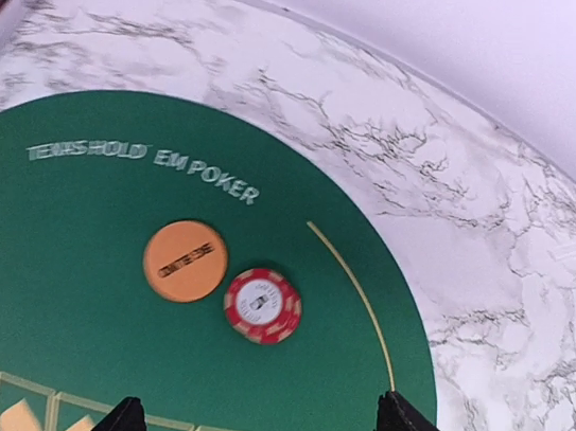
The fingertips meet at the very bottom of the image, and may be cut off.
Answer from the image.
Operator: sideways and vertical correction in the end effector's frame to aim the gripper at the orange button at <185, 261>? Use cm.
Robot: 4.5 centimeters left and 2.4 centimeters down.
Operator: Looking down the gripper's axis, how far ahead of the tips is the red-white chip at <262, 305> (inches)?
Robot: Roughly 4.4 inches.
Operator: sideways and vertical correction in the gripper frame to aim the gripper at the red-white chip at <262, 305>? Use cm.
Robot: 0.2 centimeters right and 4.5 centimeters down.
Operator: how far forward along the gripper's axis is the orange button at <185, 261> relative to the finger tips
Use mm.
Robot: Roughly 129 millimeters.
